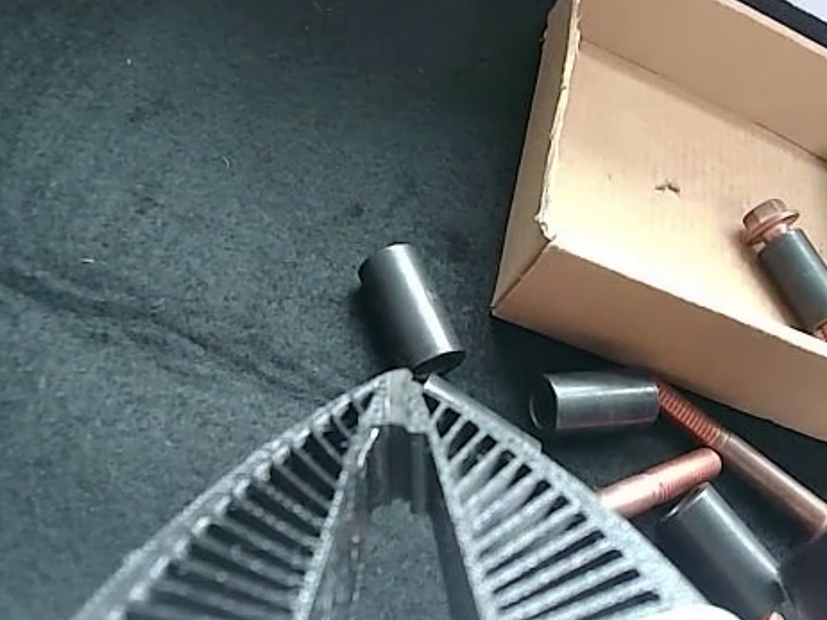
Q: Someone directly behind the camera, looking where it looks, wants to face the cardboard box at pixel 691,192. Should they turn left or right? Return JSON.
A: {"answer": "right"}
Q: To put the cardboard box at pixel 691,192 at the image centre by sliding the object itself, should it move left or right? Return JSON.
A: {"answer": "left"}
